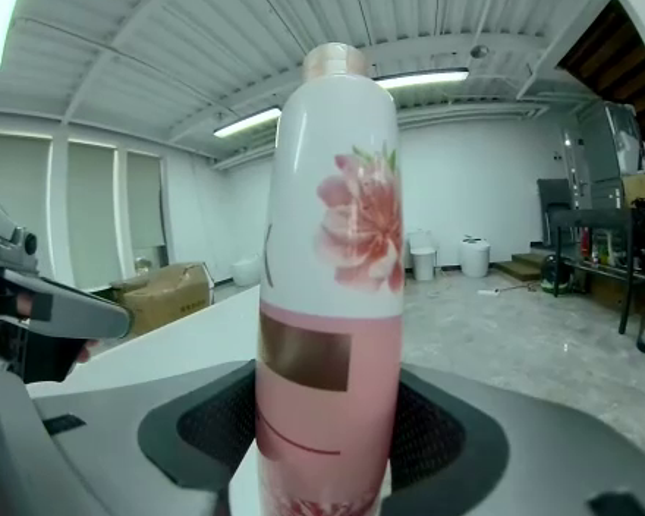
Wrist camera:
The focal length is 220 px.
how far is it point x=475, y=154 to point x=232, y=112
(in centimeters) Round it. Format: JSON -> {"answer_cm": 371}
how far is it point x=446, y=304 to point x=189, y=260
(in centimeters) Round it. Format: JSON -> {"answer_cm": 391}
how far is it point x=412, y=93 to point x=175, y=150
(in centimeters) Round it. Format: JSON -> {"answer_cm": 405}
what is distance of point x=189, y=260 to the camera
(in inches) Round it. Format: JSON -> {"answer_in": 141}
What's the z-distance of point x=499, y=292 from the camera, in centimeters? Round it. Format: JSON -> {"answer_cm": 203}
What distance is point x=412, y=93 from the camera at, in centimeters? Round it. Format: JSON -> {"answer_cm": 272}
